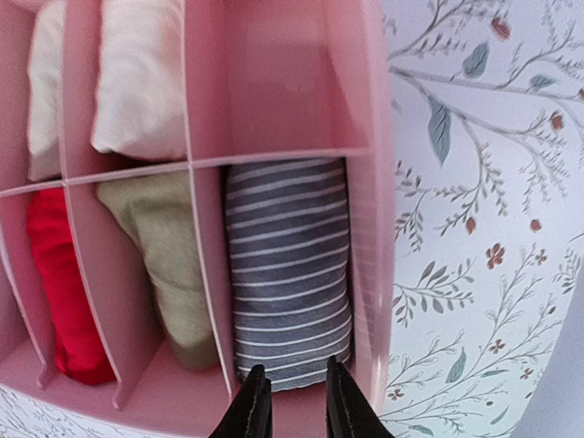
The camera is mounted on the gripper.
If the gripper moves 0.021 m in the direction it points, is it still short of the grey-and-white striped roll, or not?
yes
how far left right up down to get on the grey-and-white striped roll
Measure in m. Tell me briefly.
You'd go 0.002 m left and 0.019 m up.
